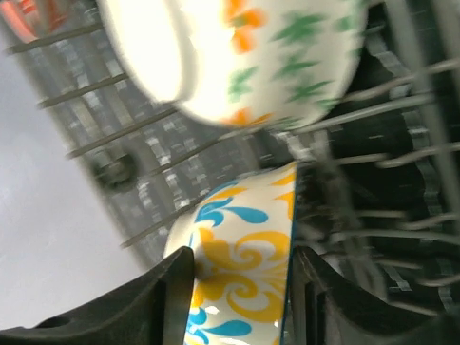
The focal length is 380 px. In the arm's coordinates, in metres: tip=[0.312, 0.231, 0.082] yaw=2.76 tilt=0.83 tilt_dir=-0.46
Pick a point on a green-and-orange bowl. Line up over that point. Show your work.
Green-and-orange bowl: pixel (272, 46)
Going straight down, the gripper lands at: (242, 252)
Gap right in the picture ≈ -0.019 m (as if seen from straight overhead; perspective puts the point's pixel right of the landing spot)
Gap up in the picture ≈ 0.067 m
Picture right, in the arm's axes = (cos(yaw), sin(yaw)) = (cos(2.76), sin(2.76)) = (-0.928, 0.372)
Picture up, in the arm's axes = (-sin(yaw), cos(yaw)) = (-0.372, -0.928)
Move = gap right × picture right + gap up × picture up = -0.019 × (-0.928, 0.372) + 0.067 × (-0.372, -0.928) = (-0.007, -0.069) m
Goal = tip + move = (0.312, 0.231) + (-0.007, -0.069) = (0.305, 0.162) m
Length of the move = √((-0.007)² + (-0.069)²) = 0.069 m
Already lined up (within 0.02 m)? 0.069 ≥ 0.02, so no
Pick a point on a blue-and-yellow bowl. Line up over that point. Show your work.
Blue-and-yellow bowl: pixel (239, 312)
Going straight down, the gripper lands at: (242, 252)
Gap right in the picture ≈ 0.018 m
Gap up in the picture ≈ -0.001 m
Picture right, in the arm's axes = (cos(yaw), sin(yaw)) = (cos(2.76), sin(2.76)) = (-0.928, 0.372)
Picture up, in the arm's axes = (-sin(yaw), cos(yaw)) = (-0.372, -0.928)
Move = gap right × picture right + gap up × picture up = 0.018 × (-0.928, 0.372) + (-0.001) × (-0.372, -0.928) = (-0.016, 0.008) m
Goal = tip + move = (0.312, 0.231) + (-0.016, 0.008) = (0.296, 0.239) m
Length of the move = √((-0.016)² + 0.008²) = 0.018 m
Already lined up (within 0.02 m)? 0.018 < 0.02, so yes
